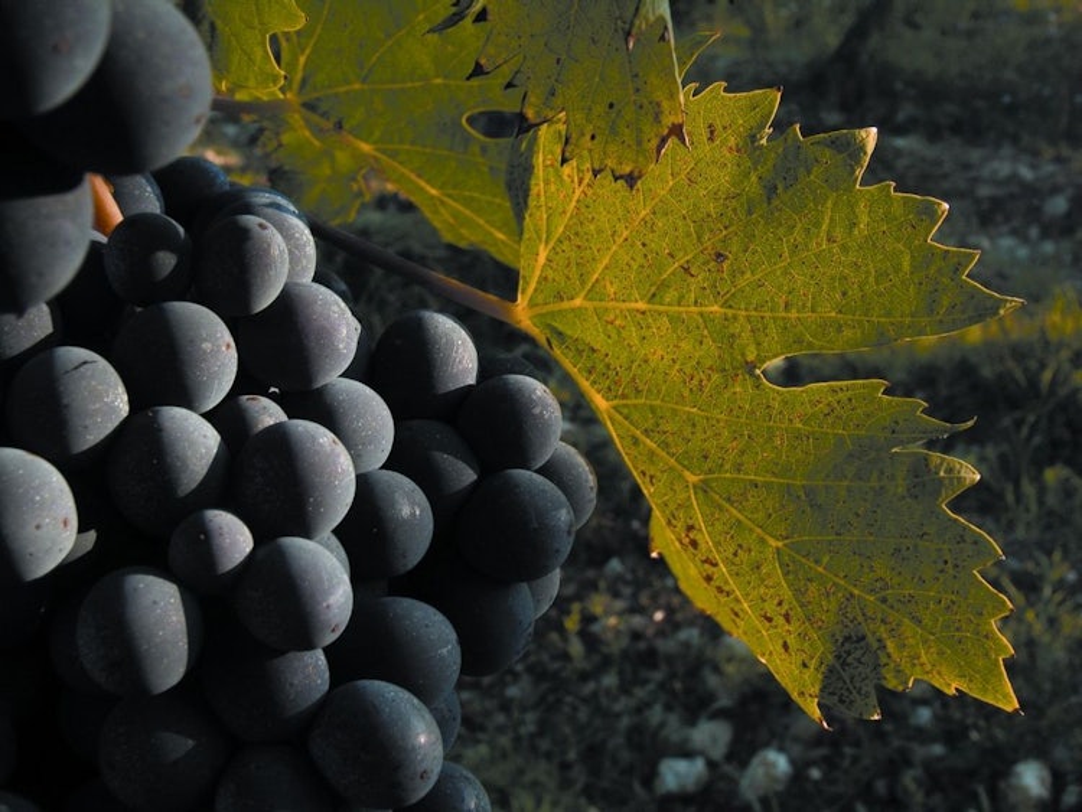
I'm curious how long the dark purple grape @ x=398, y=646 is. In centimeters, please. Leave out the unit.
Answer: 1.4
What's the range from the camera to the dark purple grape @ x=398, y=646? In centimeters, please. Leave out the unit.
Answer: 24.0
